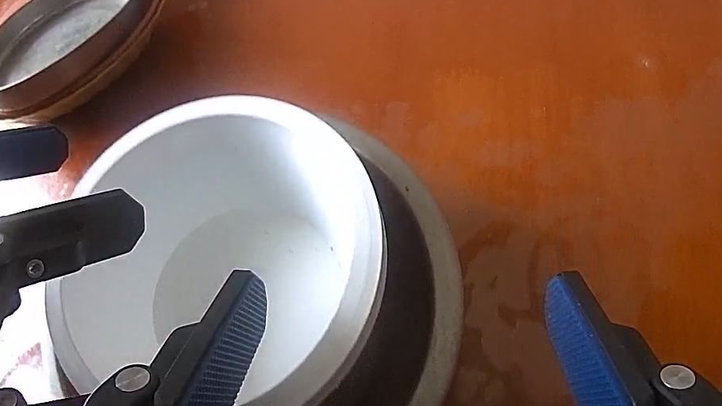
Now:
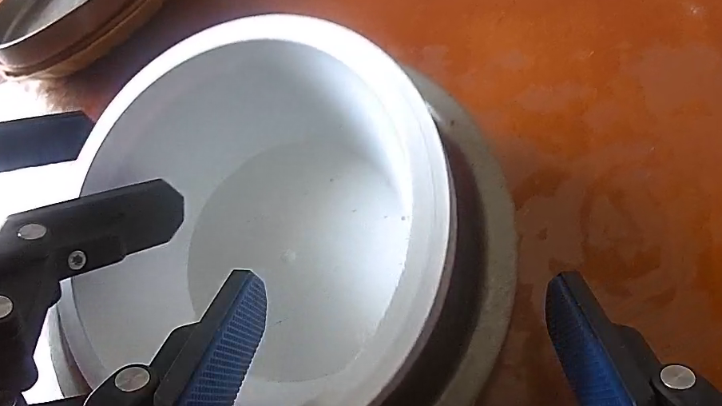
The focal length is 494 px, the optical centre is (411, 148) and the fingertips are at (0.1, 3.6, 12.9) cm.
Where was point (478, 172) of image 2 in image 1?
[425, 228]
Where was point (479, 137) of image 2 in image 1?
[428, 195]
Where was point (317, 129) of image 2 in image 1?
[271, 197]
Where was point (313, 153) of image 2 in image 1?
[267, 218]
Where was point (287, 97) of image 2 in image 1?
[246, 168]
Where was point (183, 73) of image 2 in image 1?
[156, 143]
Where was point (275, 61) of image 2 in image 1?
[237, 135]
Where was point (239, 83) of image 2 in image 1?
[205, 153]
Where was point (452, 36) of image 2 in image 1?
[413, 92]
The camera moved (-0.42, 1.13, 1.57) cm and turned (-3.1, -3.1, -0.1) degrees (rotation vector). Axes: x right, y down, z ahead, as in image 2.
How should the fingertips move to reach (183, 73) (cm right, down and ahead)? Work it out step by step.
Match in image 1: (156, 143)
Lens distortion: too large to triangulate
Depth ≈ 13.9 cm
Right of the camera ≈ -7.0 cm
Down from the camera ≈ -2.3 cm
From the fingertips = (right, down, depth) − fingertips = (-7.0, -2.3, 13.9) − (0.1, 3.6, 12.9) = (-7.1, -5.9, 1.0) cm
Would closing now pinch that exact spot? no
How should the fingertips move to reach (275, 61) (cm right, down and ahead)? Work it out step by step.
Match in image 1: (237, 135)
Lens distortion: small
Without the rotation = (237, 135) rotated by (3.1, 3.1, 0.1) degrees = (266, 108)
Shift in y = 108 − 61 = 47 px
Pixels from centre = 108 − 148 = -40 px
Depth = (focal length × move down − pixels from centre × move ahead) / shift = (494 × 1.13 − (-40) × 1.57) / 47 = (558.22 − (-62.8)) / 47 = 621.02 / 47 = 13.2 cm
Right of the camera ≈ -3.8 cm
Down from the camera ≈ -2.4 cm
From the fingertips = (right, down, depth) − fingertips = (-3.8, -2.4, 13.2) − (0.1, 3.6, 12.9) = (-3.9, -6.0, 0.3) cm
Would closing now pinch that exact spot? no
